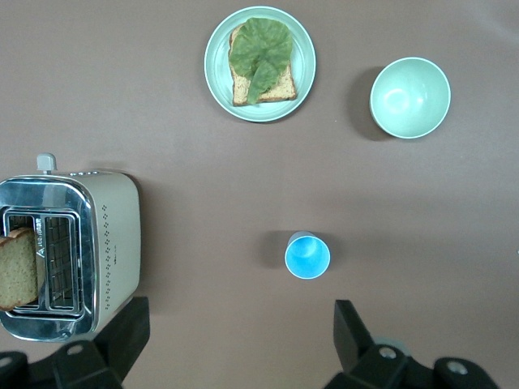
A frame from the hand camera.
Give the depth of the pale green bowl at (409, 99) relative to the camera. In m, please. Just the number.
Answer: 0.572
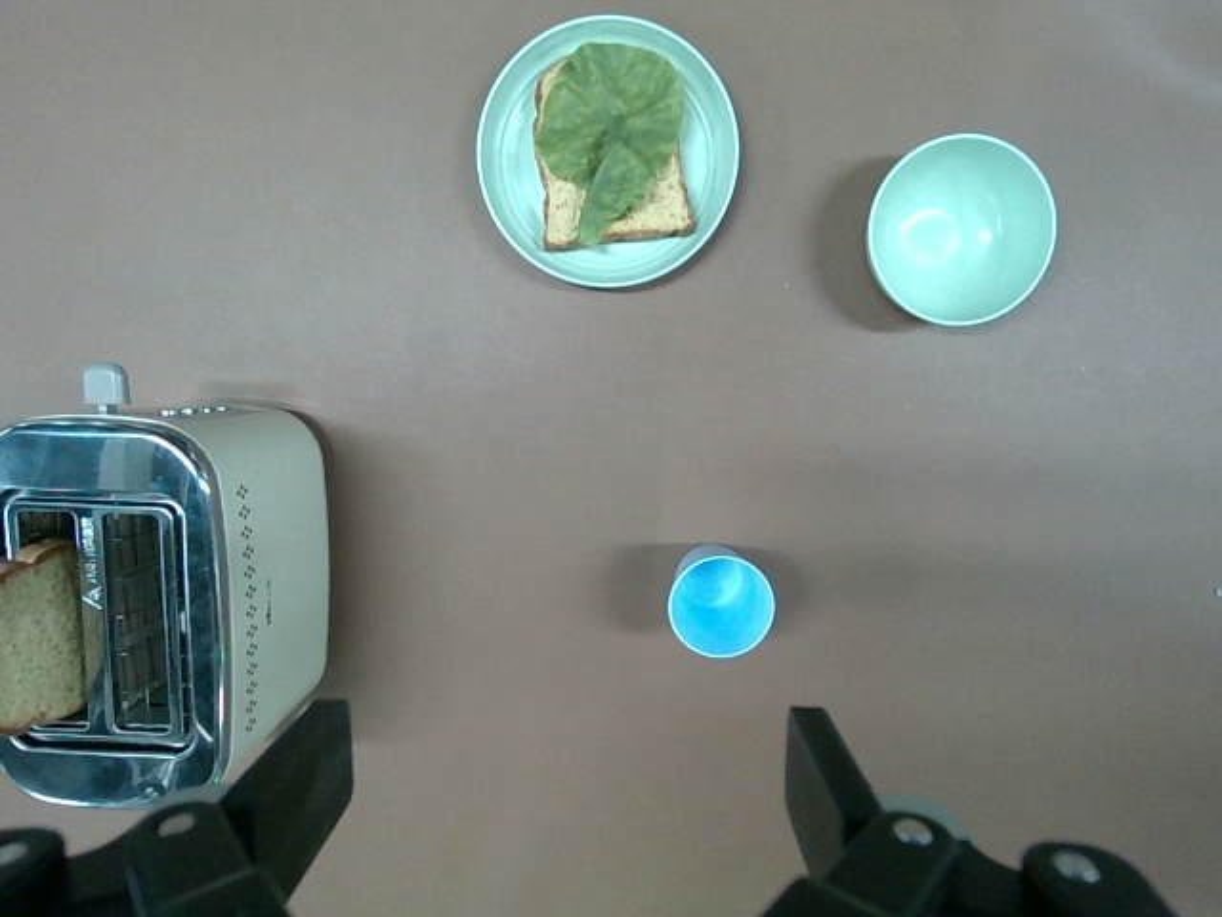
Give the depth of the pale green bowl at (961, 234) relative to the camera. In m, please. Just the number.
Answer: 0.573
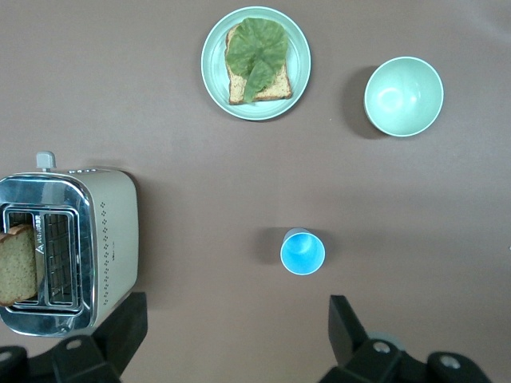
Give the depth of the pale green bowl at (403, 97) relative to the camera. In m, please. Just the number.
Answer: 0.573
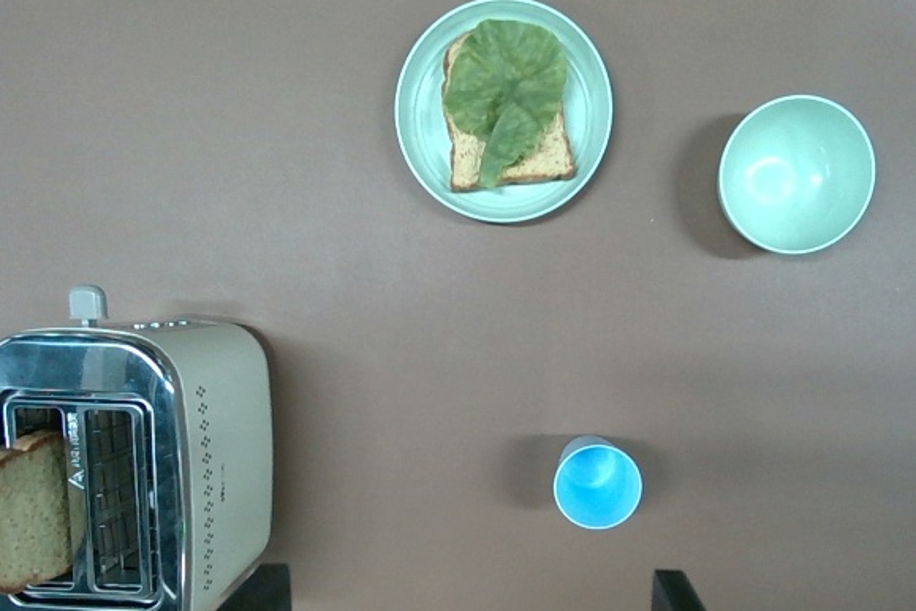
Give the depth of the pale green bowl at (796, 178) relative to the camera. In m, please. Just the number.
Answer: 0.573
